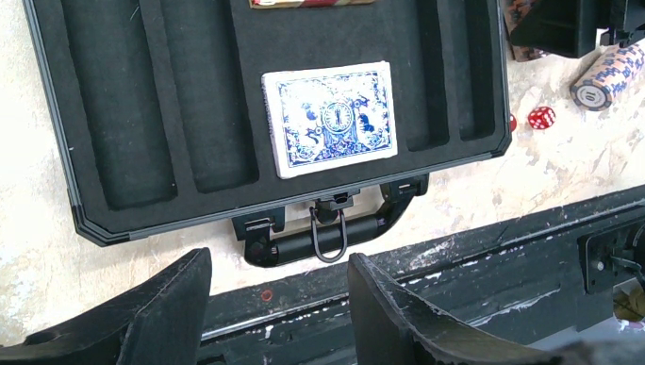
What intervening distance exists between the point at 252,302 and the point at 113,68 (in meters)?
0.200

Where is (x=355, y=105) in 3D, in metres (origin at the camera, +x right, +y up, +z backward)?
(0.021, 0.052, -0.278)

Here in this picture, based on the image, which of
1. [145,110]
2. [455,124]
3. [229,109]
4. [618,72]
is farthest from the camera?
[618,72]

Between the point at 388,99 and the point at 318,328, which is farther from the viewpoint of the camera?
the point at 318,328

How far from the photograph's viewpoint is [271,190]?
0.265 meters

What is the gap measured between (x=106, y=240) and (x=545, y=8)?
0.377 meters

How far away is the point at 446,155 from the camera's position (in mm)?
325

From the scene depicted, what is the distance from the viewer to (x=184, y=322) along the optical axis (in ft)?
0.353

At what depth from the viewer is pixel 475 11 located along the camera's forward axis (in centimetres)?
34.2

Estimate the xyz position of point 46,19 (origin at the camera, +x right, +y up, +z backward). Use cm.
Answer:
(-14.7, 8.7, -20.7)

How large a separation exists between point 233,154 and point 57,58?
0.115 metres

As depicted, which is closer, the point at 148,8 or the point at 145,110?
the point at 148,8

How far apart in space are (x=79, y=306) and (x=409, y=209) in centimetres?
27.9

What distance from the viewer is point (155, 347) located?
85mm

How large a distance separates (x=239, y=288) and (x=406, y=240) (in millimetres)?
161

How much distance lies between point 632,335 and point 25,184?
0.673 metres

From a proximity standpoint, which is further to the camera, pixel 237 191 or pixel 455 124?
pixel 455 124

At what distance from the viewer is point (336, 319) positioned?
0.355 meters

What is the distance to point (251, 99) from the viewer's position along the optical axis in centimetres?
25.6

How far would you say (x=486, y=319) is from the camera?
16.70 inches

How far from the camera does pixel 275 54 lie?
25.9 cm

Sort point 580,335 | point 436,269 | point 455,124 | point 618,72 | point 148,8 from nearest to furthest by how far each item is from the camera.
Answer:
point 148,8
point 455,124
point 436,269
point 618,72
point 580,335

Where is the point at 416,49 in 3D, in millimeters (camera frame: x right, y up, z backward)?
(74, 106, -330)
